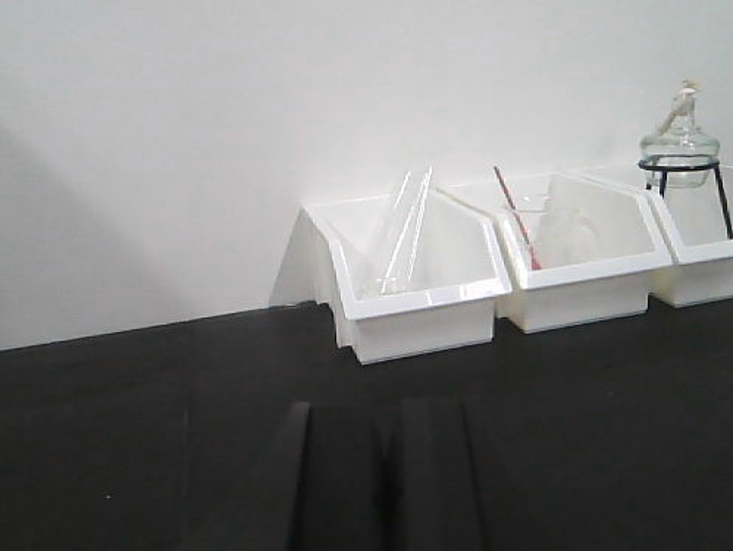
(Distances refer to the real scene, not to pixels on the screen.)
Operator: Can you estimate how far the spot at (416, 512) is from the spot at (627, 132)?
Robot: The distance is about 34.1 in.
Operator: What is the direct line distance between the spot at (301, 463) and the spot at (620, 507)?
Robot: Around 14.8 in.
Operator: How far into the scene is the spot at (627, 132), counting from the camera?
Robot: 34.3 in or so.
Operator: The spot at (59, 404) or the spot at (416, 512): which one is farther away from the camera?
Robot: The spot at (59, 404).
Operator: With the spot at (301, 463) as zero, what's the depth of the spot at (322, 132)?
Robot: By about 27.2 in.
Operator: How do the spot at (620, 507) and the spot at (162, 318) compare, which is closer to the camera?
Robot: It's the spot at (620, 507).
Operator: Straight-line distance, the spot at (59, 404) to the spot at (162, 318)?
Robot: Roughly 7.3 in.
